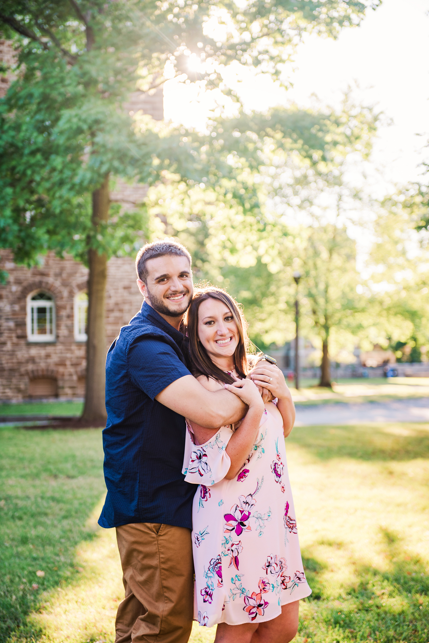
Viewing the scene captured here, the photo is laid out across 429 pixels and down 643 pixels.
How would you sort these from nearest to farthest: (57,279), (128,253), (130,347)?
(130,347) < (128,253) < (57,279)

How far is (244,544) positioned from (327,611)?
2.06 meters

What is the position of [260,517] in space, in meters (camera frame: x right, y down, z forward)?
(0.22, 0.94, 2.38)

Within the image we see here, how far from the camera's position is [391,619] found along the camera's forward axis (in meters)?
3.72

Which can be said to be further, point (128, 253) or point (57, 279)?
point (57, 279)

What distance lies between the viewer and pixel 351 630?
3581 millimetres

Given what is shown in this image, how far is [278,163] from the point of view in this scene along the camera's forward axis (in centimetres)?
2150

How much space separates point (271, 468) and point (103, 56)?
10.1m

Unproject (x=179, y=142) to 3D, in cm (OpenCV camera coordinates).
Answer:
(-68, -353, 976)

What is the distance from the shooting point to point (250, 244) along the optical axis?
13.1 meters

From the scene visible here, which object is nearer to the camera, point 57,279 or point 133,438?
point 133,438

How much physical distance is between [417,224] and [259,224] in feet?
11.9

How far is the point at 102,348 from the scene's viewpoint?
41.0 feet

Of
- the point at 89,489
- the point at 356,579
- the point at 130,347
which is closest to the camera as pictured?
the point at 130,347

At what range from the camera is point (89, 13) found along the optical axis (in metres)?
11.1

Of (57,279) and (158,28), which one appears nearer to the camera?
(158,28)

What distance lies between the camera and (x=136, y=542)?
2342mm

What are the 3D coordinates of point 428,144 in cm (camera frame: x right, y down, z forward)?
(342, -282, 789)

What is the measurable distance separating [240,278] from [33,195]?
14658mm

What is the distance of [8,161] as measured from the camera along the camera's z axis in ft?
35.5

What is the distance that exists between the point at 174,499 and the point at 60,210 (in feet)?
33.6

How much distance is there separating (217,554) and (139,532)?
1.24 feet

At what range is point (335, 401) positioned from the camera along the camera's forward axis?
776 inches
